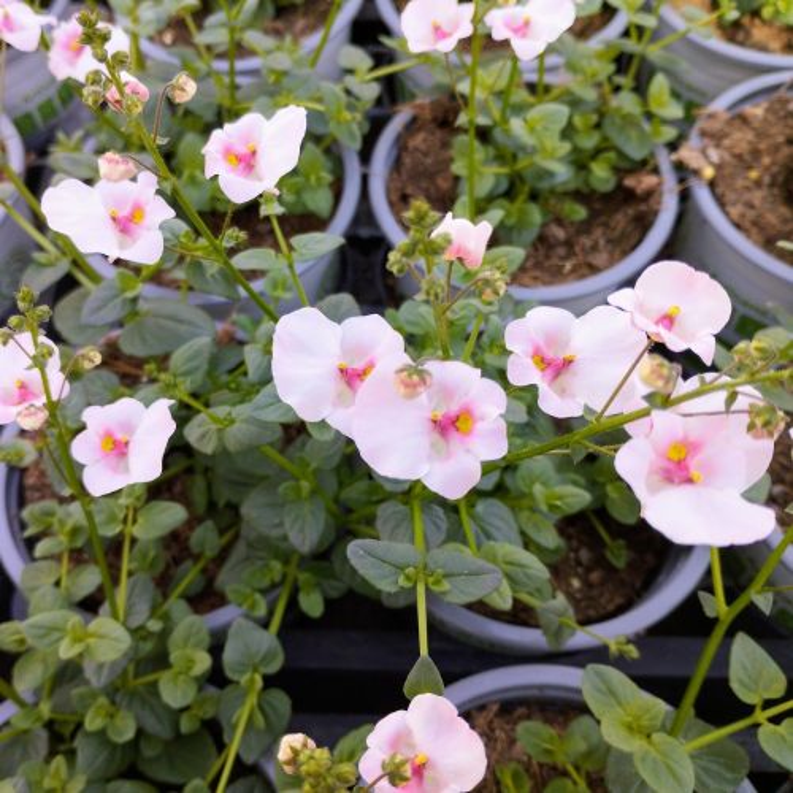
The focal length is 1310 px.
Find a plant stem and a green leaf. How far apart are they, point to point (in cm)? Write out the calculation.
Plant stem: at (421, 573), depth ≈ 32.0 cm
Green leaf: at (754, 671), depth ≈ 33.1 cm
Gap in the image plane ≈ 8.8 cm
Depth gap = 33.1 − 32.0 = 1.1 cm
Total distance = √(gap in the image plane² + depth gap²) = √(8.8² + 1.1²) = 8.9 cm
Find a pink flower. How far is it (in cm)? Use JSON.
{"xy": [695, 481], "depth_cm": 27.5}
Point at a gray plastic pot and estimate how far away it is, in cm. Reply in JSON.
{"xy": [543, 295], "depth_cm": 44.0}
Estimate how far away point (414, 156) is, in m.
0.494
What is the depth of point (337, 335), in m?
0.307
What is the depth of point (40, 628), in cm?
35.9
